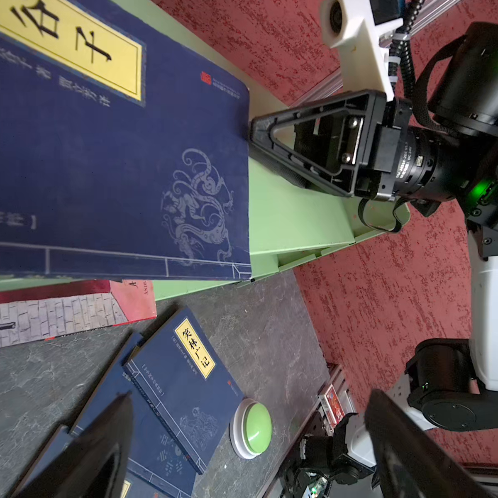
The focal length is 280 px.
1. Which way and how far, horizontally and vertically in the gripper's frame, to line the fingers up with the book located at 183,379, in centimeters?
left: 10.1 centimeters and down: 26.6 centimeters
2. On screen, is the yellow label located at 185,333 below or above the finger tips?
above
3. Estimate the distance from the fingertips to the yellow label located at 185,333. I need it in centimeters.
37.7 centimeters
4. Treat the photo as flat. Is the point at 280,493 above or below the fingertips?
below
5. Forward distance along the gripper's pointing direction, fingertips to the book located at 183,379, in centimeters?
22.8 centimeters
